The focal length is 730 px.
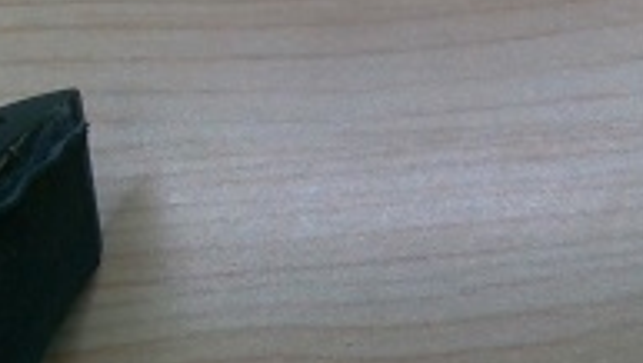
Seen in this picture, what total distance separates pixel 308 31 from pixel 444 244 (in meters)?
0.041

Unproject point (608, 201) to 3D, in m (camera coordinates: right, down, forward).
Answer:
(0.042, 0.003, 0.103)

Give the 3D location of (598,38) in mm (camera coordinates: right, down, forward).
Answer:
(45, -23, 113)

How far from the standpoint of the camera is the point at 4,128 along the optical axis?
8.0cm

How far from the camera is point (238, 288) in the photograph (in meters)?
0.104

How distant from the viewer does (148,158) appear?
0.366 ft

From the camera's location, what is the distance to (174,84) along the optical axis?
116mm

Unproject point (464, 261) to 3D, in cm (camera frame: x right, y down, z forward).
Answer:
(2.0, 1.1, 10.2)

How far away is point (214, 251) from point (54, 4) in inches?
2.05

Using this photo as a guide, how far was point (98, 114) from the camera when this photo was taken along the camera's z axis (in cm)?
11.5

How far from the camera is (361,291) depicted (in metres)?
0.102

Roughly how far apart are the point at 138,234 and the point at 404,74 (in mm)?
47

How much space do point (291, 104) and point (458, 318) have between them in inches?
1.60

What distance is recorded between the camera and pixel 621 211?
10.3 cm

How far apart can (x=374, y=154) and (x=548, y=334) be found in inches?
1.39

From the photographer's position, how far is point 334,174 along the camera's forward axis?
10.8 cm

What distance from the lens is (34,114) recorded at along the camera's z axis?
83 mm

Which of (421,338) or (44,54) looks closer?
(421,338)
